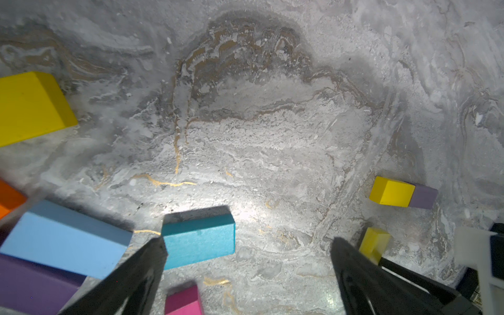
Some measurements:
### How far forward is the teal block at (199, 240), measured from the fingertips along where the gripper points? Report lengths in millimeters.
35

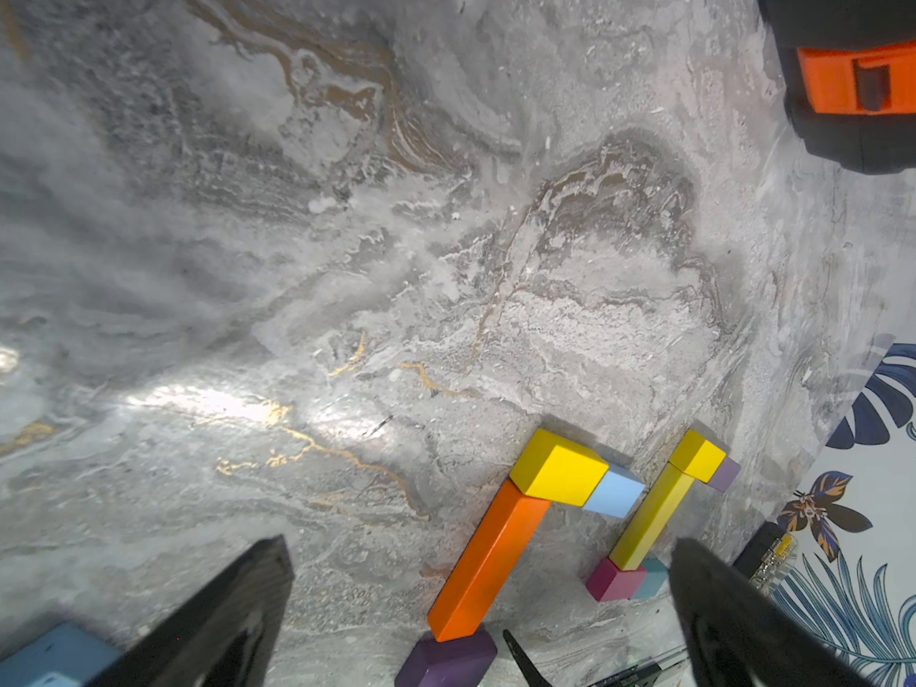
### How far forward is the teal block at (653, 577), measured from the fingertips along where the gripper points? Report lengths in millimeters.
176

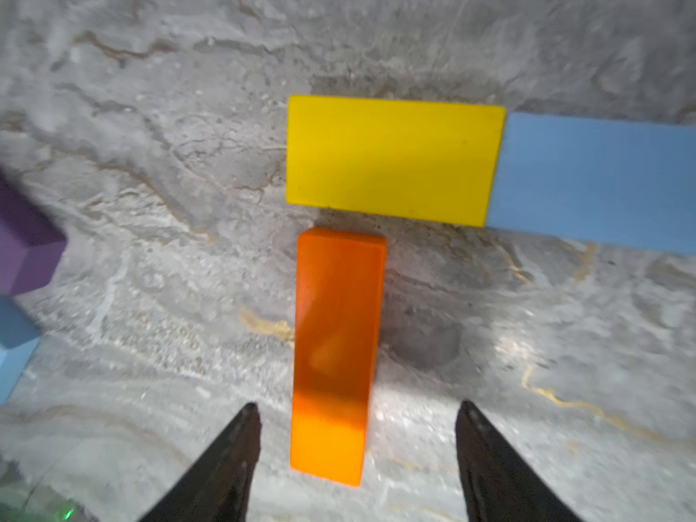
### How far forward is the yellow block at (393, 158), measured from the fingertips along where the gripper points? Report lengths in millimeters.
26

